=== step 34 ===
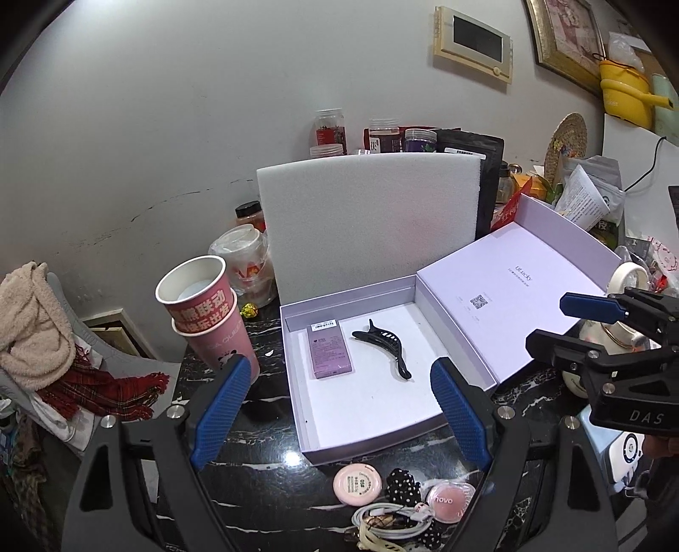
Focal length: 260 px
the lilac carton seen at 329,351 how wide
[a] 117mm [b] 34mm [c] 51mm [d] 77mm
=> c
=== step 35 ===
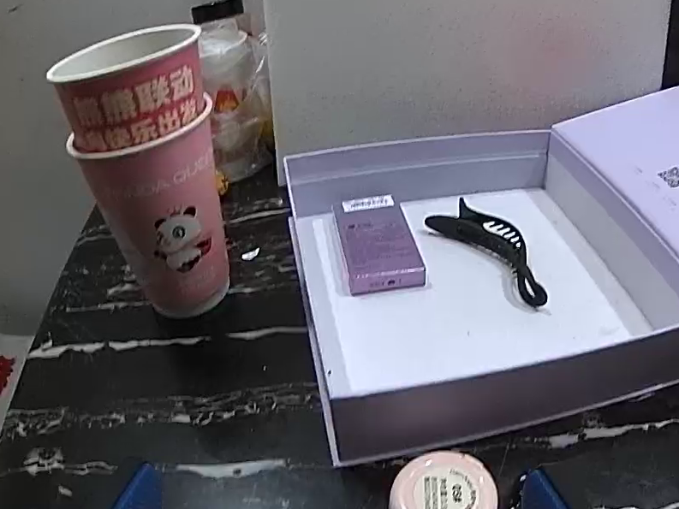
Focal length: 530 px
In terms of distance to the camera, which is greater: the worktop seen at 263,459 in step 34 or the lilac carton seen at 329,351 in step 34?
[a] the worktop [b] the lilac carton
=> b
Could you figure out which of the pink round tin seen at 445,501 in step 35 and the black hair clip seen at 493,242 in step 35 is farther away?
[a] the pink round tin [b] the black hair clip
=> b
